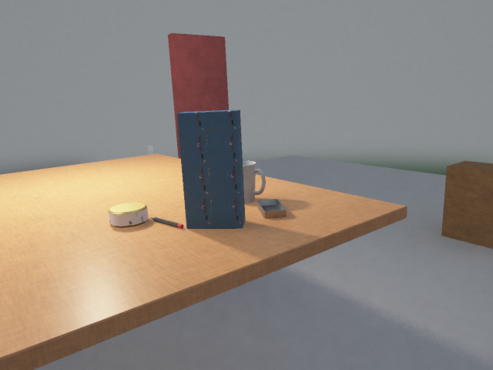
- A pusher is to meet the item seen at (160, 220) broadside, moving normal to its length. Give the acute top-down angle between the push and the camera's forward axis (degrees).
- Approx. 40°
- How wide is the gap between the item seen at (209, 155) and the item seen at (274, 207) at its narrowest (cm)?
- Approx. 4.4 cm
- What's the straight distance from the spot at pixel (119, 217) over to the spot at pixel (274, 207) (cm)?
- Approx. 35.4 cm
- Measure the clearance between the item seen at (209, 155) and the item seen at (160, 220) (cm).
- Approx. 0.8 cm
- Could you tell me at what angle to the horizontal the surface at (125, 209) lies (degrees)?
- Approx. 2°
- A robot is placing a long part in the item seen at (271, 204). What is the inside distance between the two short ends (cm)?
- Approx. 9.3 cm
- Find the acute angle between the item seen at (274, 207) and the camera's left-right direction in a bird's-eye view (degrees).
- Approx. 82°
